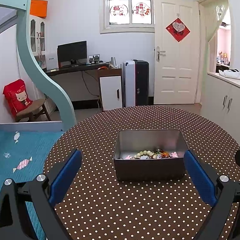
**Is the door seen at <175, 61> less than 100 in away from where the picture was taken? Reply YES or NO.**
YES.

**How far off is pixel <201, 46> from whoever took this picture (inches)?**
68.9 in.

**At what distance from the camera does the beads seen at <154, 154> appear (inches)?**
12.3 in.

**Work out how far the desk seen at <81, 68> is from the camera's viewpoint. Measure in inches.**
65.2 in.

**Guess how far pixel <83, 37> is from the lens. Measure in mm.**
1809 mm.

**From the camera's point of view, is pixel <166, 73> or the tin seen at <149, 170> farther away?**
Pixel <166, 73>.

